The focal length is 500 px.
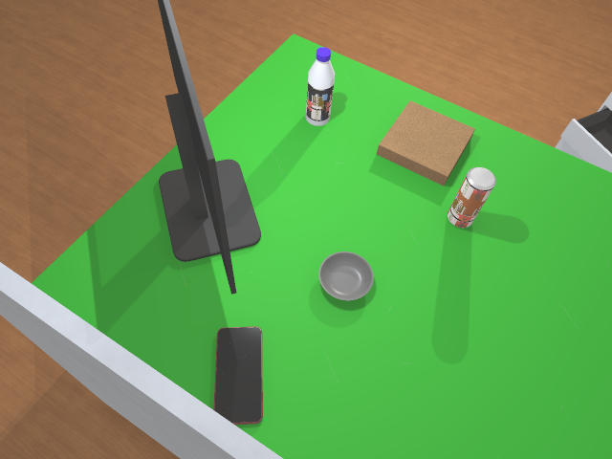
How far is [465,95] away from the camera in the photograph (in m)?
2.18

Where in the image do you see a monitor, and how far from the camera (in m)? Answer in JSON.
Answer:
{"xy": [174, 193], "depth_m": 1.006}

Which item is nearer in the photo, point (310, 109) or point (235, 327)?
point (235, 327)

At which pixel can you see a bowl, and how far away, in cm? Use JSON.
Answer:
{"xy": [346, 275], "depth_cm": 93.1}

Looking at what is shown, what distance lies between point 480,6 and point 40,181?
7.283 ft

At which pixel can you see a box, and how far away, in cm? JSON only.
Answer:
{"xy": [426, 142], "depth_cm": 108.4}

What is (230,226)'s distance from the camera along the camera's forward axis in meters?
0.97

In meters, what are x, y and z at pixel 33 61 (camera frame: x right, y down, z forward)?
(-1.183, -0.729, 2.167)

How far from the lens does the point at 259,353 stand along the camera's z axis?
839 mm

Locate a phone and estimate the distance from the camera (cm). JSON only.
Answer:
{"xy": [239, 375], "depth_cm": 81.8}

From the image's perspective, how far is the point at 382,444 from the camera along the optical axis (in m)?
0.78

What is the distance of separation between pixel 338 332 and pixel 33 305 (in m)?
0.53

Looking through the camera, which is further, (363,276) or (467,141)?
(467,141)

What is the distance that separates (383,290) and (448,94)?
4.985 feet

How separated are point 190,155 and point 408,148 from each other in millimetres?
484

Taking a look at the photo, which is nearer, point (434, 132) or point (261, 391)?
point (261, 391)

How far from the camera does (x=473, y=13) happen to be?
2511 millimetres

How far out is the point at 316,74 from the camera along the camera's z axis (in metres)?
1.03

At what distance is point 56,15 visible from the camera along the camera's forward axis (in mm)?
2345

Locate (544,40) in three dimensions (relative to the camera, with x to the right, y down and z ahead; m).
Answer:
(1.158, -0.917, 2.420)

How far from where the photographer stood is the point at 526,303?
922 millimetres
